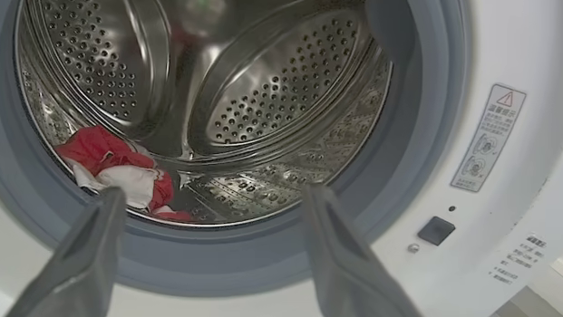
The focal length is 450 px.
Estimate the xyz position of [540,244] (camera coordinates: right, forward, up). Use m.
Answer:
(0.203, 0.374, -0.068)

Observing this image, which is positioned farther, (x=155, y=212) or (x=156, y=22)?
(x=156, y=22)

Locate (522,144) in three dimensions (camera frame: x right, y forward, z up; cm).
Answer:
(17.2, 34.4, 1.0)

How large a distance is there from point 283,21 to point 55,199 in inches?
20.06

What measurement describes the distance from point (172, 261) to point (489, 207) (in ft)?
0.854

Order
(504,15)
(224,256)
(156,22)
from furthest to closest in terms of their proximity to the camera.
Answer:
1. (156,22)
2. (224,256)
3. (504,15)

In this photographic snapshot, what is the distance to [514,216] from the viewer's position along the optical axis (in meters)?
0.361

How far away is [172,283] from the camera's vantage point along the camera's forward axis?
1.220ft

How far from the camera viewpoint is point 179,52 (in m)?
0.744

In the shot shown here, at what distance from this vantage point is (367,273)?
0.256 ft

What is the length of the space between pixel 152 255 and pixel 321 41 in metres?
0.517

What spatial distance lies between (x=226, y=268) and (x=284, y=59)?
1.564ft

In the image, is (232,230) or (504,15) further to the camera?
(232,230)

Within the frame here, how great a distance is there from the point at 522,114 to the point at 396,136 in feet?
0.276

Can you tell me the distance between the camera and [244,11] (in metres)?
0.726

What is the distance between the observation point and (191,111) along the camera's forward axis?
0.794m

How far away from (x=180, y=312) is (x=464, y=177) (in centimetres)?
26.2

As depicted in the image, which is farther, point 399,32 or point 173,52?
point 173,52

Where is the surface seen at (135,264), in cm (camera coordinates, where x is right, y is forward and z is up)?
(-12.1, 36.0, -8.8)

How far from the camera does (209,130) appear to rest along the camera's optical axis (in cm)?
81.4

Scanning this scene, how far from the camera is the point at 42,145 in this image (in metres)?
0.377

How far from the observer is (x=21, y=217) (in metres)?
0.322

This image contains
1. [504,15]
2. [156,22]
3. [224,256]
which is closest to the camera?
[504,15]
